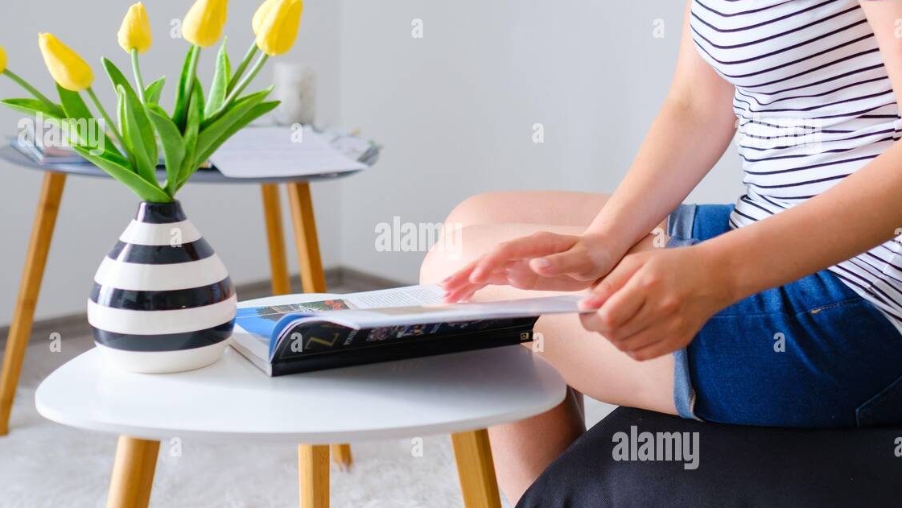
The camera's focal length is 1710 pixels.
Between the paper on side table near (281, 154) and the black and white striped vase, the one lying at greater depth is the paper on side table.
